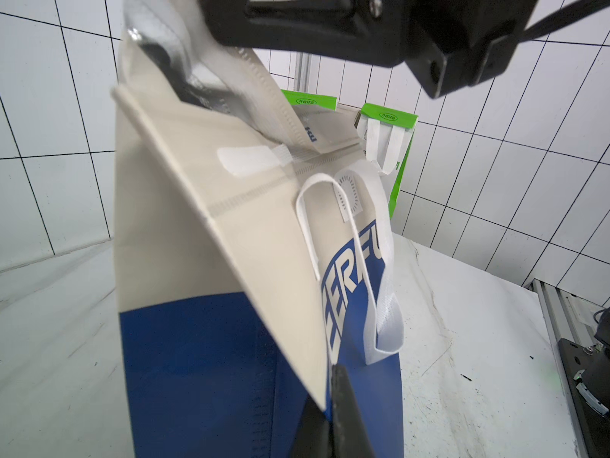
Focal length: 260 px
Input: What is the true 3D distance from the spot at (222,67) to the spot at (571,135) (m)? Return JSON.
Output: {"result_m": 0.66}
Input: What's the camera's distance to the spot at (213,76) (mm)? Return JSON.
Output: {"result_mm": 98}
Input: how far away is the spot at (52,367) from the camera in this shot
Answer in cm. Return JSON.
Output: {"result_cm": 27}
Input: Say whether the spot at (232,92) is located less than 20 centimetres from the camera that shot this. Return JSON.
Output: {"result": true}
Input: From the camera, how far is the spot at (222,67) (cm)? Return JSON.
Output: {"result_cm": 10}
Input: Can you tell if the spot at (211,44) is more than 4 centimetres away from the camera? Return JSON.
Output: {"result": true}
